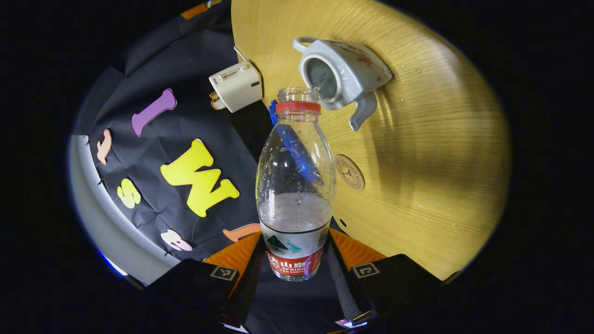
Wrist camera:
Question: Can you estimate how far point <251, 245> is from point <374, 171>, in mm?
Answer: About 228mm, straight-line.

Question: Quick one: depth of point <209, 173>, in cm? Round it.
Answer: 61cm or so.

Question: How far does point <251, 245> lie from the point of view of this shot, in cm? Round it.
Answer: Roughly 10cm from the viewpoint.

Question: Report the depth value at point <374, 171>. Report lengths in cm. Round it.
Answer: It's 23cm away.

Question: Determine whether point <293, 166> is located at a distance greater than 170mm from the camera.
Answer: No

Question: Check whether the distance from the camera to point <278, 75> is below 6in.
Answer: No

